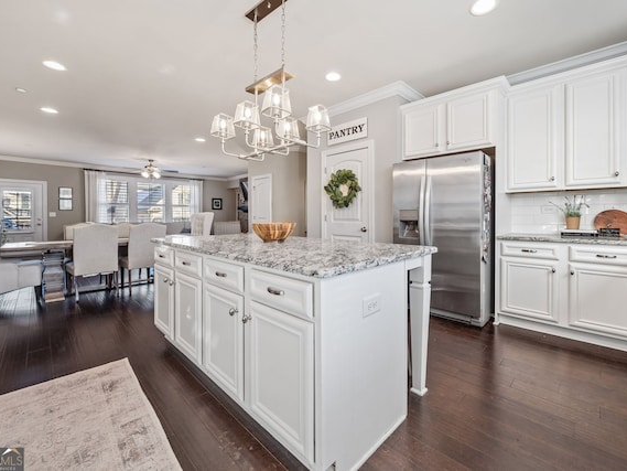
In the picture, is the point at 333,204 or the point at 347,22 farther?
the point at 333,204

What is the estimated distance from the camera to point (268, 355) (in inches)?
52.5

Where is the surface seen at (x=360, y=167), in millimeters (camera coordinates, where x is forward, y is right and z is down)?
(3740, 590, -857)

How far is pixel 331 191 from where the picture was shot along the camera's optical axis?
3913 mm

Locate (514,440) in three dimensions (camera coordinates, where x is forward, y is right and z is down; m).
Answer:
(1.46, 0.97, 0.99)

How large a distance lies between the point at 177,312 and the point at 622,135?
3.82 metres

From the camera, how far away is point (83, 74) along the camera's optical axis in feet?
9.77

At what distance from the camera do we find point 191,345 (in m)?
1.98

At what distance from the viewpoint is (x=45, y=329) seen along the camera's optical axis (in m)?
2.85

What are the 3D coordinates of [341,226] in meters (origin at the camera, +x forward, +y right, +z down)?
(3.95, 0.36, -0.12)

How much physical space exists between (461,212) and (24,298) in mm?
5533

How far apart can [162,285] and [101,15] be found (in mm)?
2037

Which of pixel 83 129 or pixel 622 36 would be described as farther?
pixel 83 129

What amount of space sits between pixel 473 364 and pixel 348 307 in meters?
1.58

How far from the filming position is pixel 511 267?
2.93 m

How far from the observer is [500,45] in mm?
2608

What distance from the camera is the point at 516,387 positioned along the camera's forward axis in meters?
1.92

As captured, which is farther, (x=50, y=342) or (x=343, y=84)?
(x=343, y=84)

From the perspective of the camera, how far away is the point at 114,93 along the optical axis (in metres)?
3.44

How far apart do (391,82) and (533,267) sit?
7.72ft

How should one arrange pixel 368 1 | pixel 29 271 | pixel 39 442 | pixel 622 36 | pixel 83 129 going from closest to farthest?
1. pixel 39 442
2. pixel 368 1
3. pixel 622 36
4. pixel 29 271
5. pixel 83 129

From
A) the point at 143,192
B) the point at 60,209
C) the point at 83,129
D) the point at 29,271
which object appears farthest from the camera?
the point at 143,192

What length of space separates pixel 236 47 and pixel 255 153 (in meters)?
0.93
